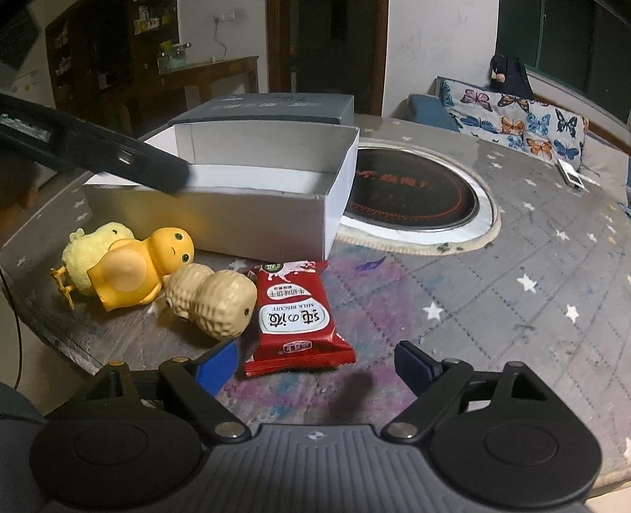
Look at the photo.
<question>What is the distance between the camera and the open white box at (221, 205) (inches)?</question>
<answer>I'd say 7.9 in.</answer>
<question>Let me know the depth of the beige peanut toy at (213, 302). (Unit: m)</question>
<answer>0.164 m.</answer>
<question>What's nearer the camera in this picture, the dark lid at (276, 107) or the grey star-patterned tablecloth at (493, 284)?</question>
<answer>The grey star-patterned tablecloth is closer.</answer>
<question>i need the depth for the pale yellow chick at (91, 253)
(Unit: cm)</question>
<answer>It's roughly 17.8 cm from the lens.</answer>
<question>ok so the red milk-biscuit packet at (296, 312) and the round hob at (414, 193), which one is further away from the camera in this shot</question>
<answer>The round hob is further away.</answer>
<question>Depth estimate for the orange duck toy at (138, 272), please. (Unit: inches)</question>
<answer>Approximately 7.2 in.</answer>
